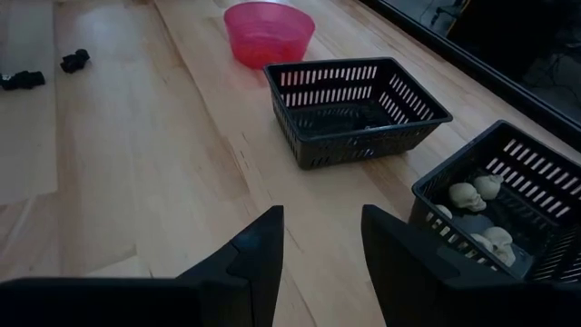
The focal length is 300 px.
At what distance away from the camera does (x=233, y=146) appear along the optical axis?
285mm

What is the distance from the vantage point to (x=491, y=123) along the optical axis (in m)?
0.37

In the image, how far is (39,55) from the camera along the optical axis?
13.42 inches

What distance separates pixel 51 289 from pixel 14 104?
0.36 m

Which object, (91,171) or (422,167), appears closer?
(91,171)

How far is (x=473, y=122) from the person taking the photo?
0.37 metres

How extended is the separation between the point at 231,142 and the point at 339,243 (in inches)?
5.56

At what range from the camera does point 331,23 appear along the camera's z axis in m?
0.51

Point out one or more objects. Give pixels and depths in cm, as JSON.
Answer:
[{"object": "black basket", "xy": [354, 109], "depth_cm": 34.5}, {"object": "pink bowl", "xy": [270, 30], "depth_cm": 42.9}]

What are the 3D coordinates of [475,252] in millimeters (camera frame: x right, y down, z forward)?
(119, 57, 191)

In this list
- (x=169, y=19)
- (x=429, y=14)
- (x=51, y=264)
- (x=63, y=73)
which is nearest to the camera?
(x=51, y=264)

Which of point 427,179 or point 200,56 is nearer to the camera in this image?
point 427,179

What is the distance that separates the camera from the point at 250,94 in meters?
0.34

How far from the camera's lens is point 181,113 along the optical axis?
1.007 ft

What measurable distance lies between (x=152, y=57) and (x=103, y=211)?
0.23 metres

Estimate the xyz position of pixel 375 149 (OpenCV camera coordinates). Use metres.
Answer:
(0.077, -0.014, 0.278)

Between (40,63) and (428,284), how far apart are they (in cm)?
43.9

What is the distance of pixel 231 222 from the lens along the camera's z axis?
232 mm
